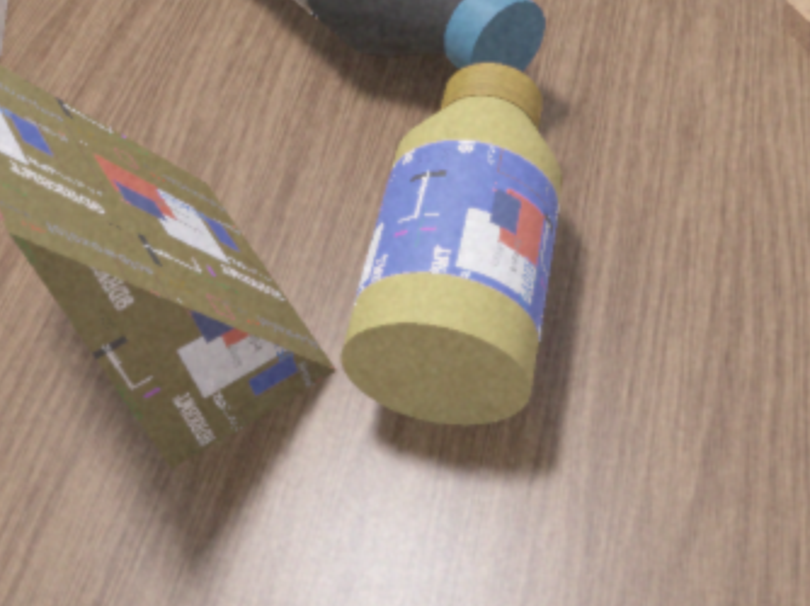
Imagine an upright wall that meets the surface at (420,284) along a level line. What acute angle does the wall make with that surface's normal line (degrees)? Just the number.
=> 6
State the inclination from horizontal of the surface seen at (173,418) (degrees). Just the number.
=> 90
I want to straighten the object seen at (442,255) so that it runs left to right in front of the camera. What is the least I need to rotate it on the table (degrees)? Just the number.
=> 78
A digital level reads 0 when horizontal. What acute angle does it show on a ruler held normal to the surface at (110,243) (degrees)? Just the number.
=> 27
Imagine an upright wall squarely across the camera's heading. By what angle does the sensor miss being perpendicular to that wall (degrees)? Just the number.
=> 36
